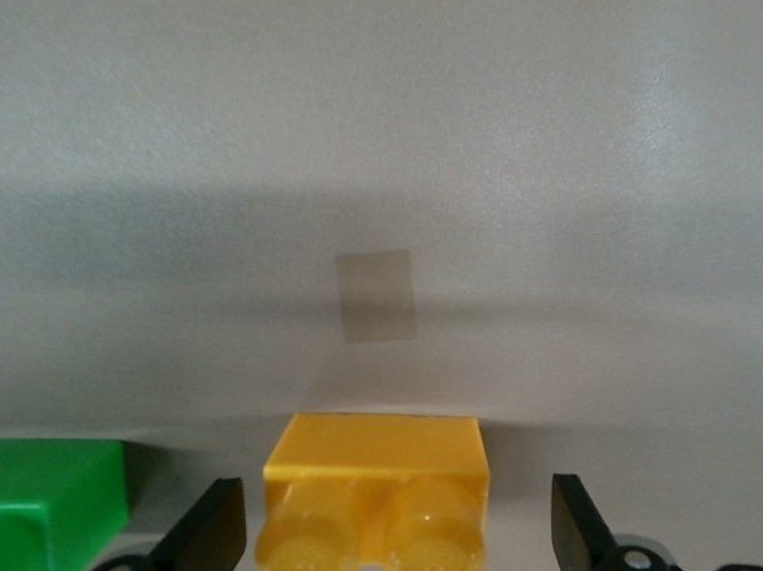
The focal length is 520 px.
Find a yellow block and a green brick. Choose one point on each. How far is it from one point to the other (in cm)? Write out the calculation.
Yellow block: pixel (365, 488), depth ~ 14.3 cm
Green brick: pixel (63, 504), depth ~ 14.7 cm
Offset across the image ~ 8.7 cm
Depth offset = 14.7 - 14.3 = 0.4 cm
Straight-line distance = sqrt(offset across the image**2 + depth offset**2) = sqrt(8.7**2 + 0.4**2) = 8.7 cm
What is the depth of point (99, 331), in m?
0.168
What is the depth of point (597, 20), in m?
0.157
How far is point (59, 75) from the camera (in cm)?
15.3
